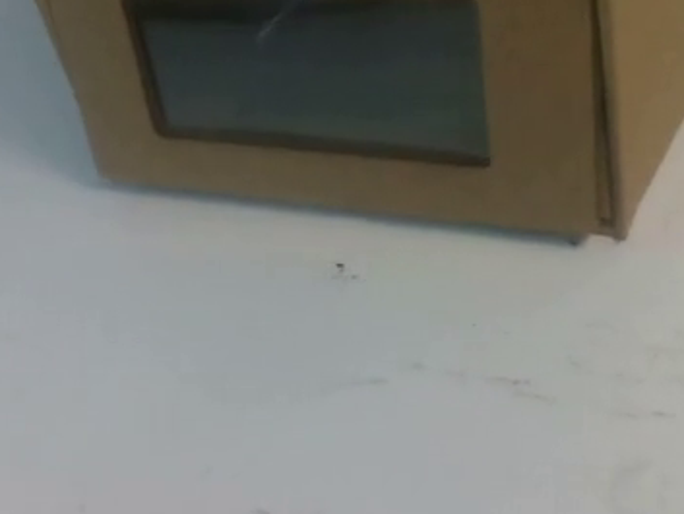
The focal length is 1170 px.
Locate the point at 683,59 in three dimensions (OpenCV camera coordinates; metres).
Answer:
(0.156, -0.090, 0.544)

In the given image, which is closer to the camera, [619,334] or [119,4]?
[619,334]

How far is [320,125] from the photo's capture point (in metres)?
0.548

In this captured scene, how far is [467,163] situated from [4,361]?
0.757 ft

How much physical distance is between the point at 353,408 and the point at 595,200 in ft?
0.446

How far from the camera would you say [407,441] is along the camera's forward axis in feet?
1.465

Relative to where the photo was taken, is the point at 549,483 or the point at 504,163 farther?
the point at 504,163

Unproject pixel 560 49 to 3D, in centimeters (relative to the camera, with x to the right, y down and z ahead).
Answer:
(8.4, -8.0, 45.8)

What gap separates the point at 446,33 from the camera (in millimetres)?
485

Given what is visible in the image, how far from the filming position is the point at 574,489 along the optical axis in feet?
1.347

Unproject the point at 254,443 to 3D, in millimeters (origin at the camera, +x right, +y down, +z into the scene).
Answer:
(-35, 74, 463)

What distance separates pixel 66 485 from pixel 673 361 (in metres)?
0.244

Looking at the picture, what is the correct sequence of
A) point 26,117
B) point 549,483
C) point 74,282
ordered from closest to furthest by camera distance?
point 549,483 → point 74,282 → point 26,117

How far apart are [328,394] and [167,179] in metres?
0.189

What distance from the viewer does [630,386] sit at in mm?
443

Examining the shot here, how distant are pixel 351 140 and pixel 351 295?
0.074 metres

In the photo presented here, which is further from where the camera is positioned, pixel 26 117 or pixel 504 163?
pixel 26 117

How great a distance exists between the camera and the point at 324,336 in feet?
1.665

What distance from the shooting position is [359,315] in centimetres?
51.4

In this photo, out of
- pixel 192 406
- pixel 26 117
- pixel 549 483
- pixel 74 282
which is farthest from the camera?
pixel 26 117

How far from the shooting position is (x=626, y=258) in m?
0.503

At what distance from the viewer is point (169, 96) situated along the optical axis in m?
0.577

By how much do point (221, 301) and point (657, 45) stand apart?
22.2 cm
